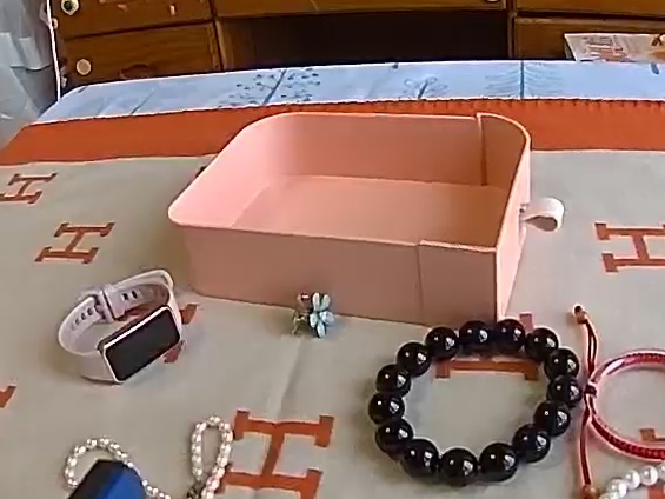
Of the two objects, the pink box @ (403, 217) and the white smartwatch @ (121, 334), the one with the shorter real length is the white smartwatch.
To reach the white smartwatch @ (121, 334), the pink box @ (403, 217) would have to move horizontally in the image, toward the left.
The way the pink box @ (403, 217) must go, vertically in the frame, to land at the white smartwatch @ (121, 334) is down.
